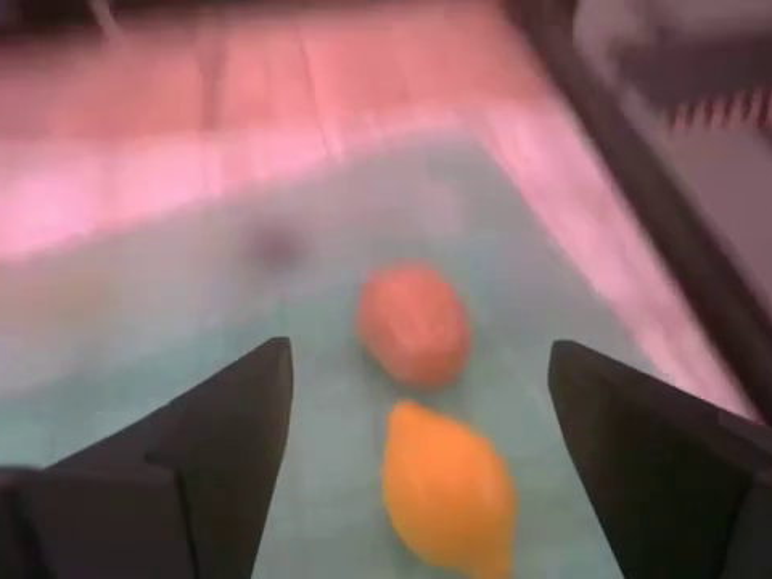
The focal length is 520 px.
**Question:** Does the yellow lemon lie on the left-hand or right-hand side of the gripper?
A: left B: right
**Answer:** B

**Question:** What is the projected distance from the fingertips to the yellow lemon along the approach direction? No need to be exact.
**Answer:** 4 centimetres

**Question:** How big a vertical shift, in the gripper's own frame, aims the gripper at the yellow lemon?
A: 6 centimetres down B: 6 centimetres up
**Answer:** A

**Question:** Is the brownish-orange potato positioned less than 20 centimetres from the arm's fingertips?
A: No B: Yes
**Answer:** B

